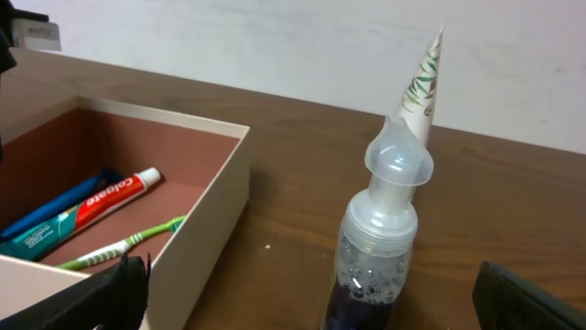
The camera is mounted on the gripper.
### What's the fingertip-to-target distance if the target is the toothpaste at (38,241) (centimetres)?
29.2 centimetres

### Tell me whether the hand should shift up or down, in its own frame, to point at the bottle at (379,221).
down

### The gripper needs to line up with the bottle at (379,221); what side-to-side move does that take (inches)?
right: 1.4 inches

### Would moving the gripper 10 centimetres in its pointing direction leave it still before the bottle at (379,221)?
no

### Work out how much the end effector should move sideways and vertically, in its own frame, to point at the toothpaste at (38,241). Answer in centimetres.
left: 22.9 centimetres / down: 10.2 centimetres

